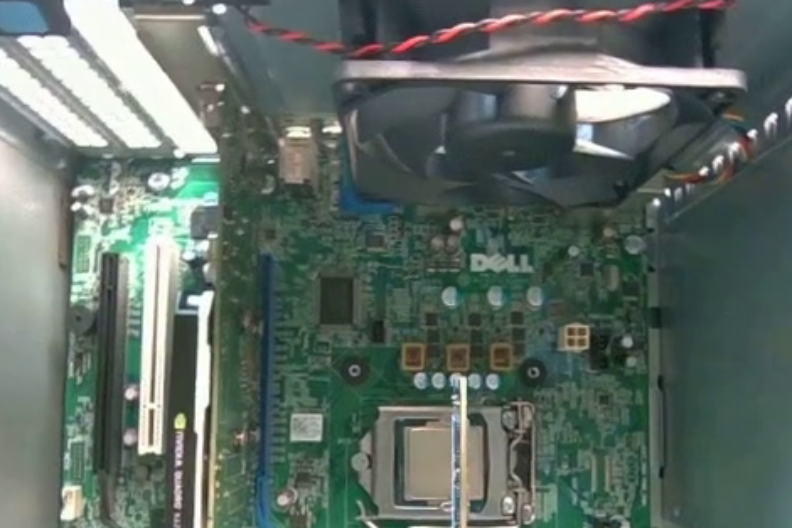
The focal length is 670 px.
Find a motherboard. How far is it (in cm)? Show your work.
Position in the image: (277, 328)
Endpoints: (67, 430), (648, 423)
Size in pixels = sqrt((648 - 67)**2 + (430 - 423)**2) = 581 px
True size ~ 24.4 cm
Depth = focal length * true size / size in pixels = 670 * 24.4 / 581 = 28.1 cm
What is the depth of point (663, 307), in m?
0.29
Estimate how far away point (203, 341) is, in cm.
20.9
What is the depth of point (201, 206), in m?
0.28
